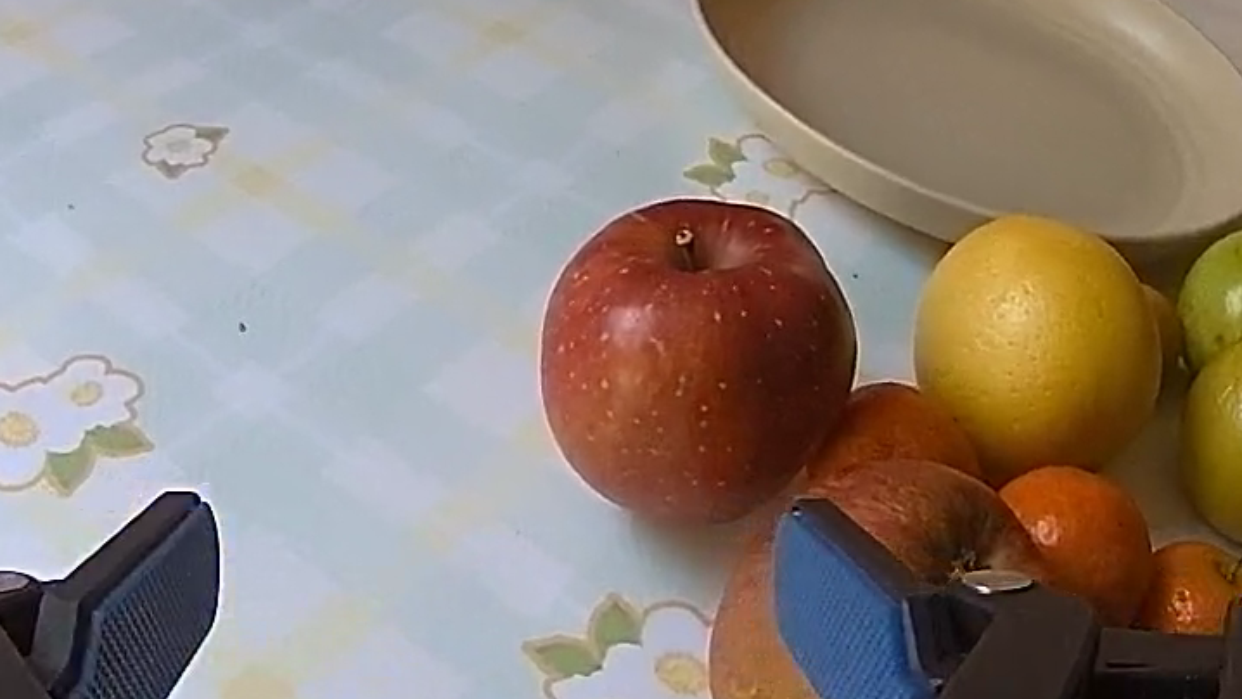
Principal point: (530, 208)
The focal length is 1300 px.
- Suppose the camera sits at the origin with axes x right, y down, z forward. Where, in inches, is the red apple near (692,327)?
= (1.4, 0.8, 8.8)
